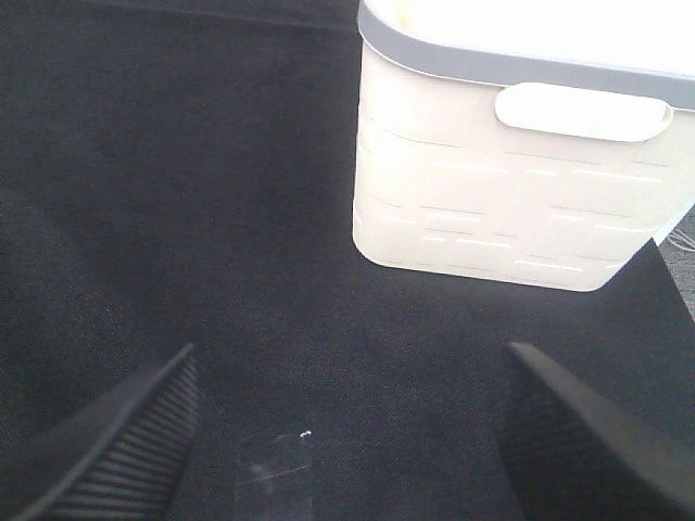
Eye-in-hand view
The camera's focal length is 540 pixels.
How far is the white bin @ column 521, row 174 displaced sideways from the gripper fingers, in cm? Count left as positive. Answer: -11
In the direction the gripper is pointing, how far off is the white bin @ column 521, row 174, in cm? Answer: 22
